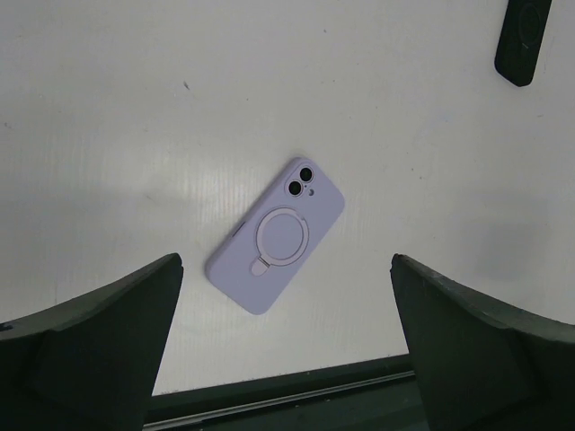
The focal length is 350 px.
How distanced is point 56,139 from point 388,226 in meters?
0.331

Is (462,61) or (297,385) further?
(462,61)

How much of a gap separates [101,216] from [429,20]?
405mm

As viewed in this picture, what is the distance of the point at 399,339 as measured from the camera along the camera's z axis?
0.438 meters

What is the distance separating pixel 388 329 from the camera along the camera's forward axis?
427mm

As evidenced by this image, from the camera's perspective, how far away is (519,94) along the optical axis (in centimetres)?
49.9

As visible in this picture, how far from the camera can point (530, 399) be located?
6.4cm

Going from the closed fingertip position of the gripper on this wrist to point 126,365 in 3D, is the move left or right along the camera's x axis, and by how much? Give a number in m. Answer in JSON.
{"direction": "left", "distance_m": 0.045}

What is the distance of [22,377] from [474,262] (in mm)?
530

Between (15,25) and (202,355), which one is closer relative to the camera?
(15,25)

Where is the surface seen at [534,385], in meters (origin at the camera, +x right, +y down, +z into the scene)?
(0.044, 0.030, 0.063)

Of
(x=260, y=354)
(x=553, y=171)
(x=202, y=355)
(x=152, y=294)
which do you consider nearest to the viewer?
(x=152, y=294)

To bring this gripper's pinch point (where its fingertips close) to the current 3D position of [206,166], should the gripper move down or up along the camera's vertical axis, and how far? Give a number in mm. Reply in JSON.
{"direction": "up", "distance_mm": 64}

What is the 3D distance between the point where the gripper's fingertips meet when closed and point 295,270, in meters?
0.207

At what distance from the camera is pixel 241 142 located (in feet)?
1.038

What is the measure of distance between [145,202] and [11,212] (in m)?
0.089

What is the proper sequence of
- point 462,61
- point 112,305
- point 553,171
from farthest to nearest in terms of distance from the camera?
point 553,171, point 462,61, point 112,305

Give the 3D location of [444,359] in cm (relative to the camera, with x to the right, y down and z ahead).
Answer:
(4.4, 3.9, 9.9)

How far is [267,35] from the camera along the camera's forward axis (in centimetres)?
31.7

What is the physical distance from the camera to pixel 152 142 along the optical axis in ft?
0.928

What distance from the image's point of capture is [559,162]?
56.6 centimetres

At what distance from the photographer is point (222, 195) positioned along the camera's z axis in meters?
0.314

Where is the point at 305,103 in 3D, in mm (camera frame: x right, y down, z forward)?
(15, -114, 342)

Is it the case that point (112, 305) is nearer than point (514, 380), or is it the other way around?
point (514, 380)

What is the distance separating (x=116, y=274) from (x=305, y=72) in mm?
249

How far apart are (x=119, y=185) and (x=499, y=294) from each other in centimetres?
53.4

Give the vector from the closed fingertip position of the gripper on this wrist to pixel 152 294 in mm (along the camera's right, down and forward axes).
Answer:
(-44, 7, -32)
